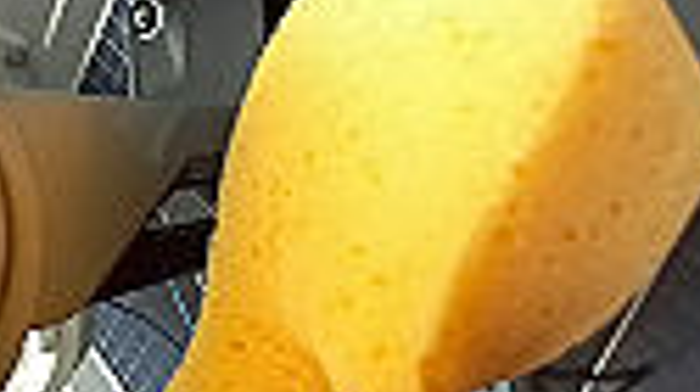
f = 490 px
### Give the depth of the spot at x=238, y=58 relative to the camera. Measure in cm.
54.9 centimetres or so.

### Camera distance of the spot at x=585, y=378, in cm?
The camera is 39.9 centimetres from the spot at x=585, y=378.

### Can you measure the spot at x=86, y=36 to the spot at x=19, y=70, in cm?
Around 17.5 centimetres.

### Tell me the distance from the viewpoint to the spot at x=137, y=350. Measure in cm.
Close to 106.8 centimetres.

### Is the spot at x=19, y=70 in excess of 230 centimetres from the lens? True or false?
False.

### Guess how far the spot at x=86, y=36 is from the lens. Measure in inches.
Roughly 42.3 inches.

